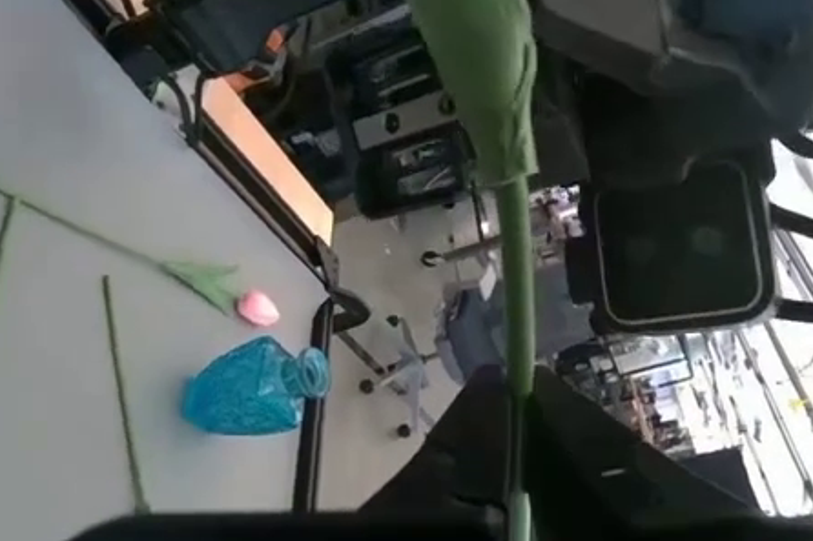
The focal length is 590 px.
The thin stem or the blue vase, farther from camera? blue vase
To grasp the blue vase, what opening width is needed, in mm? Just the number. 85
What is the real-world size of the blue vase at its longest, in mm? Just the number. 131
Distance, the thin stem at column 516, row 326 to the small pink bud at column 259, row 306, in mm? Just the number. 592
Give the depth of the small pink bud relative to the camera. (in mm) Just the number. 642
